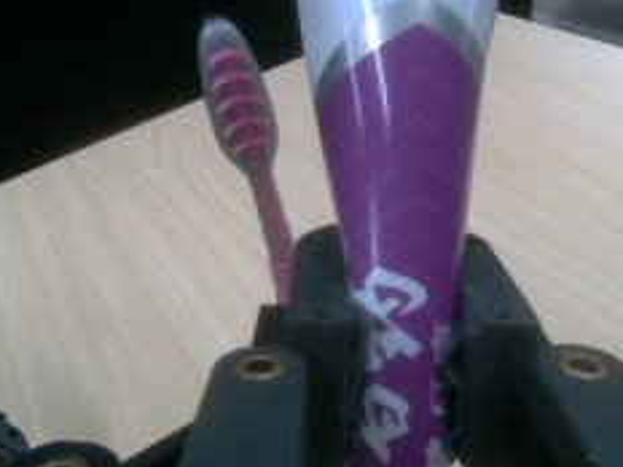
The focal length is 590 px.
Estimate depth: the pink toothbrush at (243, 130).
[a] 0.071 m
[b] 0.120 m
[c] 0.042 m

b

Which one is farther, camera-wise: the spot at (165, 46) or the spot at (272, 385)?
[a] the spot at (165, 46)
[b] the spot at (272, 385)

a

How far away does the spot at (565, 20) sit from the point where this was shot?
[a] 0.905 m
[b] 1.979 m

b

